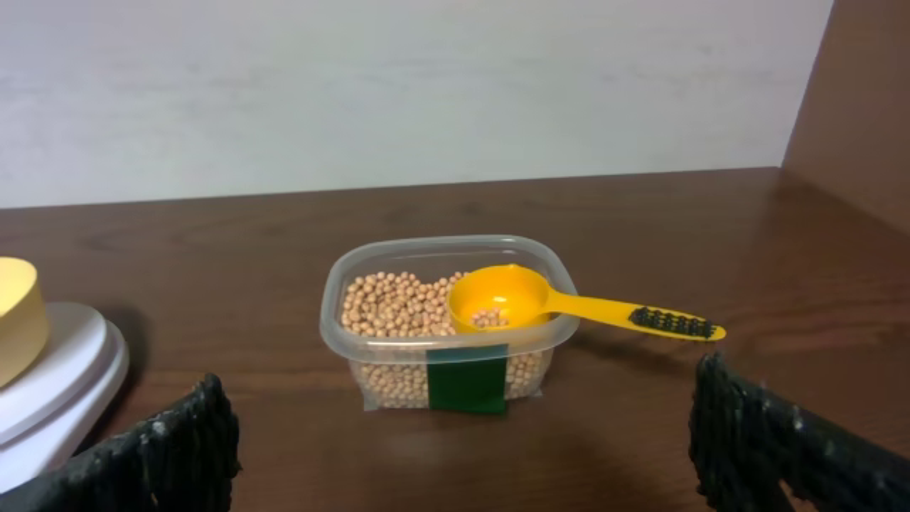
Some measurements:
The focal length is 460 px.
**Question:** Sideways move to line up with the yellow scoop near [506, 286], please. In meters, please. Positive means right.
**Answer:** 0.036

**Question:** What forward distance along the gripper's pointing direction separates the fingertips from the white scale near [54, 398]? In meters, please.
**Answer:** 0.133

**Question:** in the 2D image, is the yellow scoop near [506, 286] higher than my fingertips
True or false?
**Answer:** True

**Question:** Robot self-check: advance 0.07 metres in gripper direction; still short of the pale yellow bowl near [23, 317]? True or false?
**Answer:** True

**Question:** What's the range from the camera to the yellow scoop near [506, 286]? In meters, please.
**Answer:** 0.308

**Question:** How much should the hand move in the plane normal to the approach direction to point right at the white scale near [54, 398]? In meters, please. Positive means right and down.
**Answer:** [-0.231, 0.116]

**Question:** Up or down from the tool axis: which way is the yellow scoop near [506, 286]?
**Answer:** down

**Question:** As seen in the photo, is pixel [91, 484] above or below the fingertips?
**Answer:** Below

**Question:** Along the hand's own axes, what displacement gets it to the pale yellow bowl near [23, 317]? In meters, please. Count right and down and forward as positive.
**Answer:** [-0.252, 0.074, 0.155]

